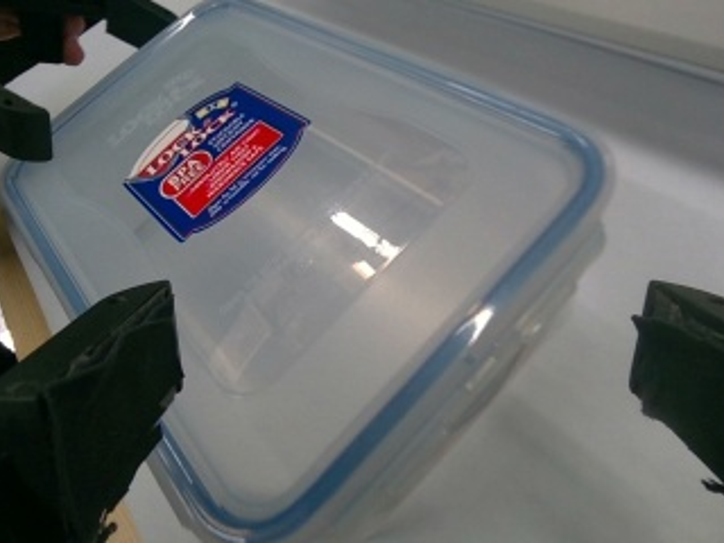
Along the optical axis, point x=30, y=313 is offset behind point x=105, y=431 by 18 cm.
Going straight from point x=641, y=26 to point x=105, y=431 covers 23 cm.
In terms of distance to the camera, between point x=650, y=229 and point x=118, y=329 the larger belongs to point x=650, y=229.
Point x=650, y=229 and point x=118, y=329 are 17 cm apart.
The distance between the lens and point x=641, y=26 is 20 cm.
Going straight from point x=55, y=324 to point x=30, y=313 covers 2 cm.
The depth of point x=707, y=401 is 7 cm.
